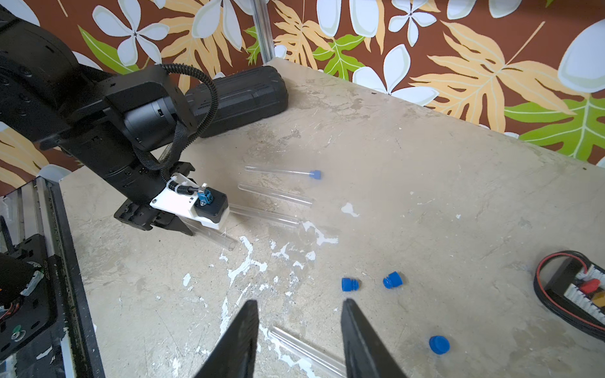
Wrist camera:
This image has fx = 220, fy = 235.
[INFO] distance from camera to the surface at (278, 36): 73.3 centimetres
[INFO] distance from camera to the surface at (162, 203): 27.4 centimetres
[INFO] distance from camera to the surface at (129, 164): 24.7 centimetres
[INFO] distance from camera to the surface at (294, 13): 63.5 centimetres
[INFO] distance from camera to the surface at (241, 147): 49.8 centimetres
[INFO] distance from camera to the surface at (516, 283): 27.8 centimetres
